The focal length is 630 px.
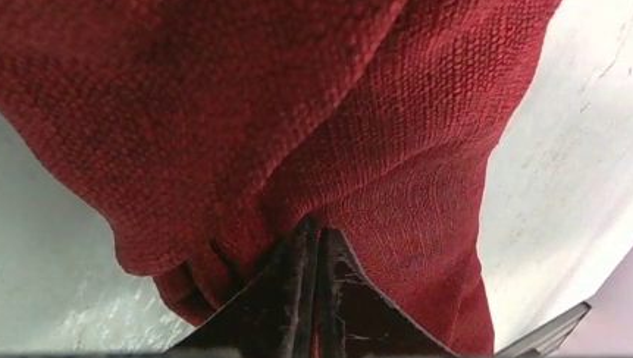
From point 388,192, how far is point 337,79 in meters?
0.059

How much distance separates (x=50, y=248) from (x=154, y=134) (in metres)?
0.029

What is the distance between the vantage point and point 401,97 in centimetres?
12.7

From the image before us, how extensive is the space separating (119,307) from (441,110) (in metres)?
0.079

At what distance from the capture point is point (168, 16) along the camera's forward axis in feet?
0.291

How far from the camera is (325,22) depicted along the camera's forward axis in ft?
0.323

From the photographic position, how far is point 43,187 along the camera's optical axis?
0.099 m

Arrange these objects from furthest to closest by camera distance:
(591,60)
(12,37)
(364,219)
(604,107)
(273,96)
(604,107) → (591,60) → (364,219) → (273,96) → (12,37)

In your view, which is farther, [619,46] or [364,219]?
[619,46]

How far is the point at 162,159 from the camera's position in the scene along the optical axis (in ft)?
0.336

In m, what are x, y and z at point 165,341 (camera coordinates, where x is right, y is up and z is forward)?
(-0.036, -0.039, 0.152)

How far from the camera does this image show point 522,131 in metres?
0.236

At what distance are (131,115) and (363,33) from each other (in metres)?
0.038

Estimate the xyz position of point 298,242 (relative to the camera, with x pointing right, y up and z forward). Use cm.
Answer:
(-0.3, -1.3, 12.6)

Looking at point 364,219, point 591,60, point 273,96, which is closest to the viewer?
point 273,96

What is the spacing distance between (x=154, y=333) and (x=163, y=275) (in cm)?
3.4

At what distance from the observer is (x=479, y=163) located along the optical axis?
178 millimetres

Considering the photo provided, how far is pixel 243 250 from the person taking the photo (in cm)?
12.6

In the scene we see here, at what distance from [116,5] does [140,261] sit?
0.049m

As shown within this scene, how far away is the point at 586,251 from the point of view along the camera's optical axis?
1.774 ft

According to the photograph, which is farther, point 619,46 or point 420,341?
point 619,46

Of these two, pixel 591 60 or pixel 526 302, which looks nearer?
pixel 591 60

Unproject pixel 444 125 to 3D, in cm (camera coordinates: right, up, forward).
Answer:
(2.8, 1.2, 13.7)
